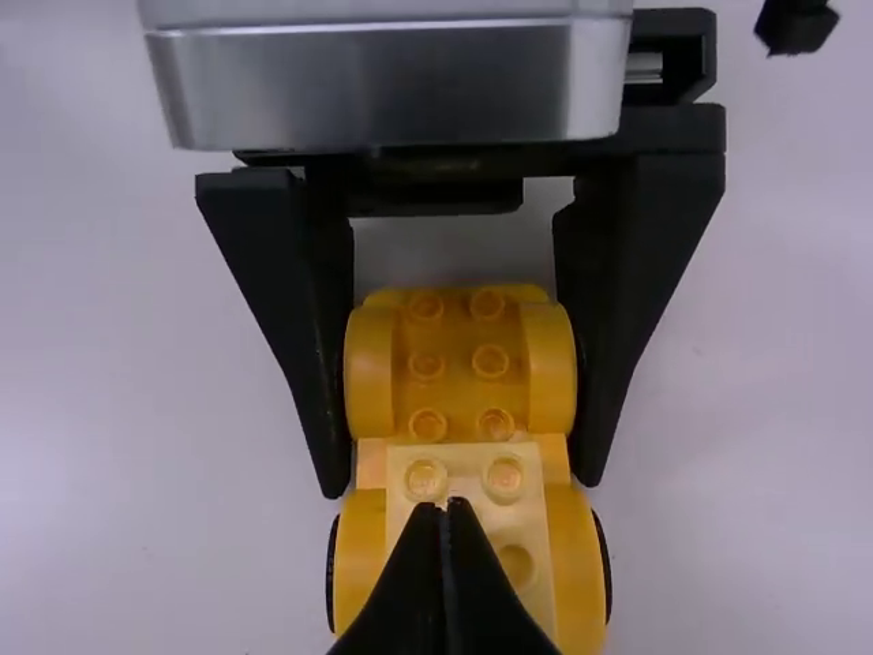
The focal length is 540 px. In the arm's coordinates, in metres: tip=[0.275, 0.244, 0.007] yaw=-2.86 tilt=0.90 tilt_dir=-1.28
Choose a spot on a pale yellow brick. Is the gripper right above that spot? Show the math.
Pale yellow brick: pixel (532, 479)
Where the gripper would land: (446, 549)
Error right in the image ≈ 0.019 m
Error up in the image ≈ 0.011 m
Image right, in the arm's axes = (cos(yaw), sin(yaw)) = (cos(-2.86), sin(-2.86)) = (-0.961, -0.278)
Image up, in the arm's axes = (-sin(yaw), cos(yaw)) = (0.278, -0.961)
Move = error right · image right + error up · image up = 0.019 · (-0.961, -0.278) + 0.011 · (0.278, -0.961) = (-0.015, -0.016) m
Goal = tip + move = (0.275, 0.244) + (-0.015, -0.016) = (0.260, 0.228) m
Distance to move = √((-0.015)² + (-0.016)²) = 0.022 m
Lined up (within 0.02 m)? 0.022 ≥ 0.02, so no
